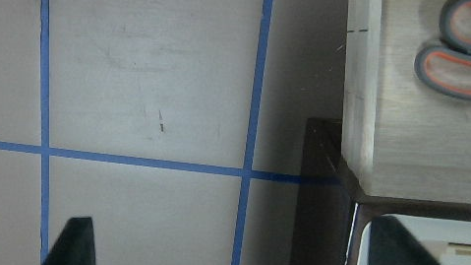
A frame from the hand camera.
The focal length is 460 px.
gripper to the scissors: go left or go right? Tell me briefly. My answer: right.
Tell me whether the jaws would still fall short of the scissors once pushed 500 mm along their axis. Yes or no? No
